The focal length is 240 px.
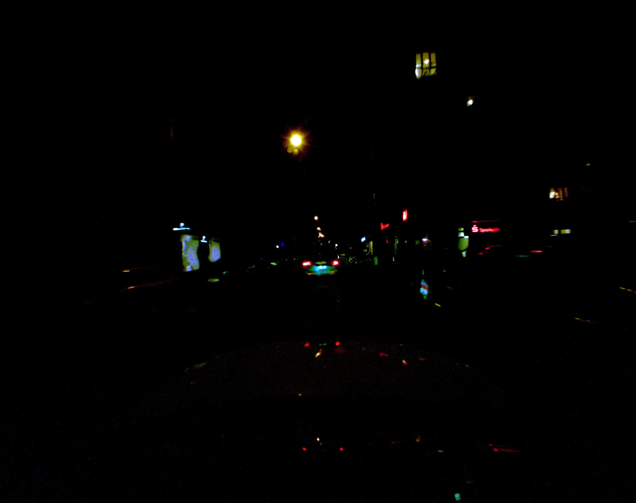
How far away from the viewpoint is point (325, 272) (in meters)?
11.7

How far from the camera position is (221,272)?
11683 millimetres

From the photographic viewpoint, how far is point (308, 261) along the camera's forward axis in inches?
465

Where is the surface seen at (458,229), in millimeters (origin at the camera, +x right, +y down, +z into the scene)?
(14342, -2158, 25060)

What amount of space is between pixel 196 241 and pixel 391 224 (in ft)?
58.5

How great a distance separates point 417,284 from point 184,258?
16972 millimetres

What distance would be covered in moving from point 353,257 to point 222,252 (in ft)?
44.1

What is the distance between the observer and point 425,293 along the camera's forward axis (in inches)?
207

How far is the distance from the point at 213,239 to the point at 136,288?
15978 mm

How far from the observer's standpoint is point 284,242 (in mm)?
55446

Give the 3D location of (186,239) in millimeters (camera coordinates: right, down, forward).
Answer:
(-9891, -758, 17305)

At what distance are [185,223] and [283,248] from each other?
123 ft

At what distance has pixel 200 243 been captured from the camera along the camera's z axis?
17630 millimetres

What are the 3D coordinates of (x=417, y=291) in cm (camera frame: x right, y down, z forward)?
(211, 90, 527)

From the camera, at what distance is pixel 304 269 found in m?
11.8

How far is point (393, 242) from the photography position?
99.3 ft

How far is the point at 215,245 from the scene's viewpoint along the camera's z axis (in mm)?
21012
